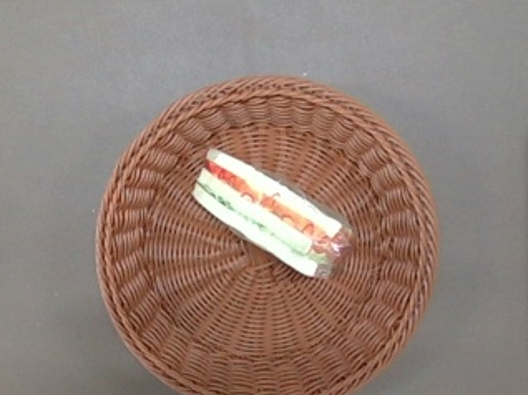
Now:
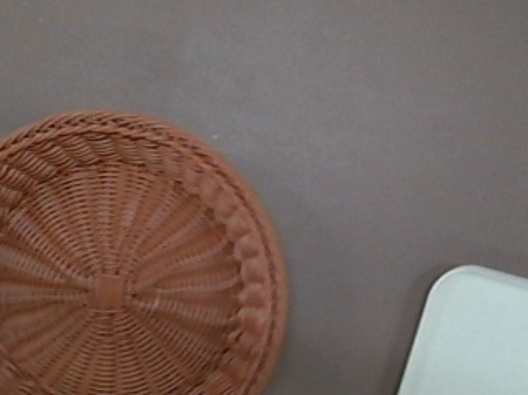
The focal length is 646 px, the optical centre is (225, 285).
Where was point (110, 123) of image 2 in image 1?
[220, 95]
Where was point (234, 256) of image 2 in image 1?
[361, 173]
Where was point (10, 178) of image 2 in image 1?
[143, 179]
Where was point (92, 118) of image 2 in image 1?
[202, 97]
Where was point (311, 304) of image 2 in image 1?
[442, 191]
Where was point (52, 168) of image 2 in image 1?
[173, 157]
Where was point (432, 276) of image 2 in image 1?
out of view
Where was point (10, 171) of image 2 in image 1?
[142, 173]
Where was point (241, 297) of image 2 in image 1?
[381, 208]
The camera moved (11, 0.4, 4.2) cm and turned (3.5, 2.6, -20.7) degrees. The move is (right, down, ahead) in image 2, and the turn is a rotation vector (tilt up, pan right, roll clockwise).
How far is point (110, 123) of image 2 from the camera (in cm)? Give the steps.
In image 1: (220, 95)
Lens distortion: small
Without the rotation = (220, 95) rotated by (-3.5, -2.6, 20.7) degrees = (251, 142)
Shift in x = 251 − 110 = 141 px
Pixels from centre = 251 − 225 = 26 px
Depth = (focal length × move right − pixels from centre × move ahead) ÷ shift = (646 × 11 − 26 × 4.2) ÷ 141 = (7106 − 109.2) ÷ 141 = 6996.8 ÷ 141 = 49.6 cm
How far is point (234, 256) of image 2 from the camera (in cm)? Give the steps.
In image 1: (361, 173)
Lens distortion: small
Without the rotation = (361, 173) rotated by (-3.5, -2.6, 20.7) degrees = (354, 262)
Shift in x = 354 − 234 = 120 px
Pixels from centre = 354 − 225 = 129 px
Depth = (focal length × move right − pixels from centre × move ahead) ÷ shift = (646 × 11 − 129 × 4.2) ÷ 120 = (7106 − 541.8) ÷ 120 = 6564.2 ÷ 120 = 54.7 cm
